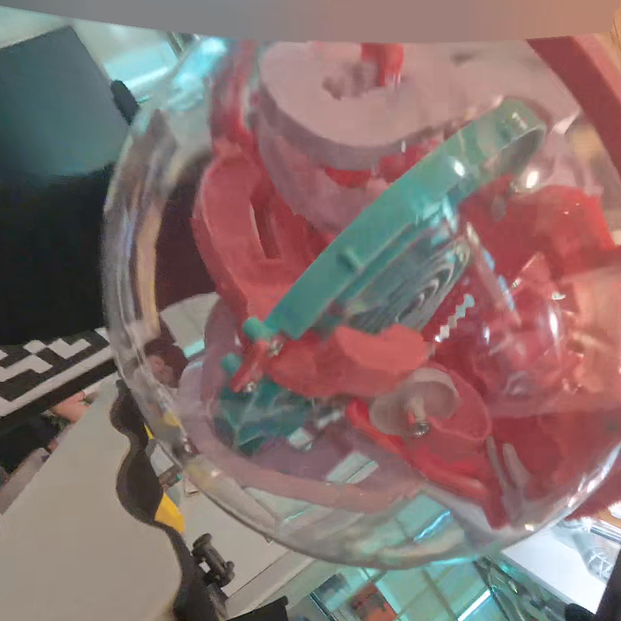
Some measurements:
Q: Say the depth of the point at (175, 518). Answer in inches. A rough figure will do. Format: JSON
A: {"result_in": 81}
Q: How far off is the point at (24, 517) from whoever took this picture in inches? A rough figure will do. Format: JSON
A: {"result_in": 3}
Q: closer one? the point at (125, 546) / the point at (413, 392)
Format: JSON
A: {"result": "point at (125, 546)"}
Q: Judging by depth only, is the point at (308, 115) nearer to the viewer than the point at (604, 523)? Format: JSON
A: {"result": true}
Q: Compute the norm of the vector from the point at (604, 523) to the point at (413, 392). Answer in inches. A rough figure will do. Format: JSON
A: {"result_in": 153}
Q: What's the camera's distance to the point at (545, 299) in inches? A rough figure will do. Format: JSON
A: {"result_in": 4}
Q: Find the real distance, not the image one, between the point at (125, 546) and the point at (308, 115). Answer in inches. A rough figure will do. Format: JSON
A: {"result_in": 3}
